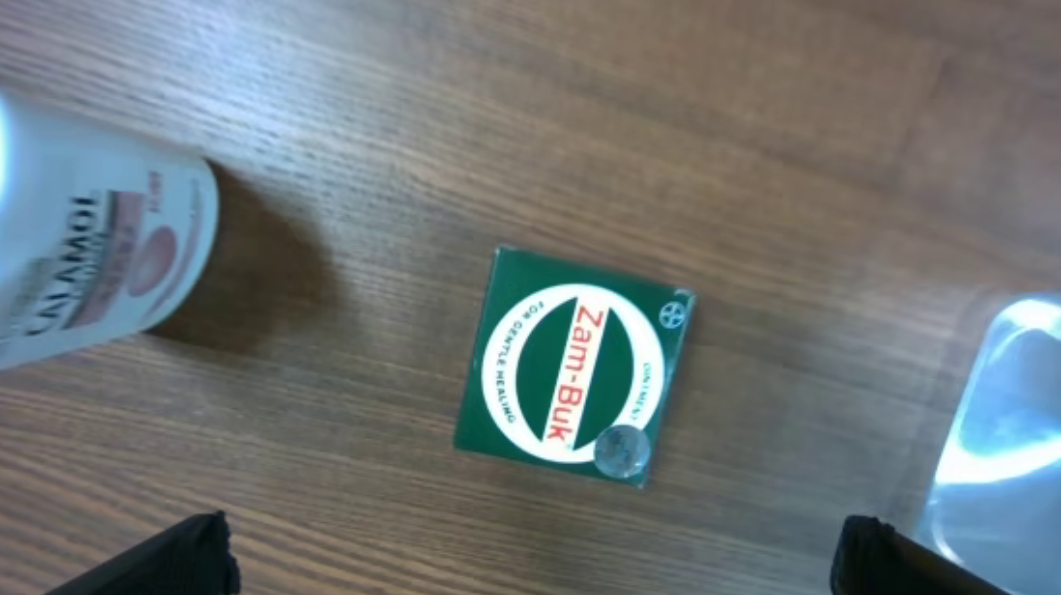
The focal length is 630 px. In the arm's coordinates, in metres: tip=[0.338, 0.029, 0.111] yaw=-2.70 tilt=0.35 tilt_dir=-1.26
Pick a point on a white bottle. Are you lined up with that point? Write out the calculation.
White bottle: pixel (68, 207)
Where the gripper would land: (519, 401)
Error right in the picture ≈ -0.093 m
Error up in the picture ≈ 0.054 m
Picture right, in the arm's axes = (cos(yaw), sin(yaw)) = (cos(-2.70), sin(-2.70)) = (-0.904, -0.427)
Picture up, in the arm's axes = (-sin(yaw), cos(yaw)) = (0.427, -0.904)
Move = error right × picture right + error up × picture up = -0.093 × (-0.904, -0.427) + 0.054 × (0.427, -0.904) = (0.107, -0.009) m
Target = tip + move = (0.338, 0.029) + (0.107, -0.009) = (0.445, 0.020) m
Length of the move = √(0.107² + (-0.009)²) = 0.107 m
Lined up (within 0.02 m)? 0.107 ≥ 0.02, so no
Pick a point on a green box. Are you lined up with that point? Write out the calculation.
Green box: pixel (580, 339)
Where the gripper would land: (519, 401)
Error right in the picture ≈ 0.019 m
Error up in the picture ≈ 0.020 m
Picture right, in the arm's axes = (cos(yaw), sin(yaw)) = (cos(-2.70), sin(-2.70)) = (-0.904, -0.427)
Picture up, in the arm's axes = (-sin(yaw), cos(yaw)) = (0.427, -0.904)
Move = error right × picture right + error up × picture up = 0.019 × (-0.904, -0.427) + 0.020 × (0.427, -0.904) = (-0.009, -0.026) m
Target = tip + move = (0.338, 0.029) + (-0.009, -0.026) = (0.329, 0.003) m
Length of the move = √((-0.009)² + (-0.026)²) = 0.028 m
Lined up (within 0.02 m)? 0.028 ≥ 0.02, so no
